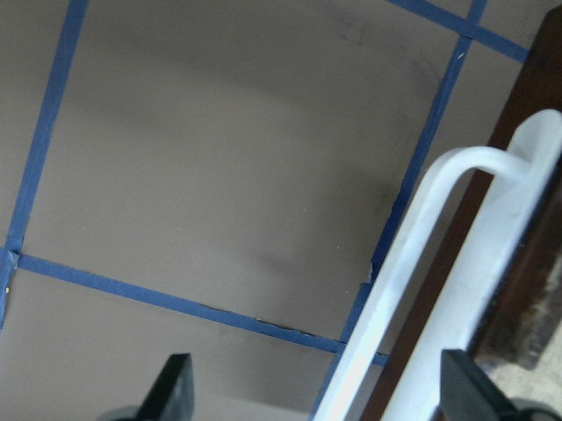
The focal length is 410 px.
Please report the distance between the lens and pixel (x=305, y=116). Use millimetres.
I'd estimate 274 mm.
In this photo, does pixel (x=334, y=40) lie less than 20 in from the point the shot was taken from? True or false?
true
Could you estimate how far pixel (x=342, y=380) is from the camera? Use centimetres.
About 15.9 cm.
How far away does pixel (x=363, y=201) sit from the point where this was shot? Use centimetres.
Approximately 29.1 cm.
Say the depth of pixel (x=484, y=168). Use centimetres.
The depth is 15.4 cm.
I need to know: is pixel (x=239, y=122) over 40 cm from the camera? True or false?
false
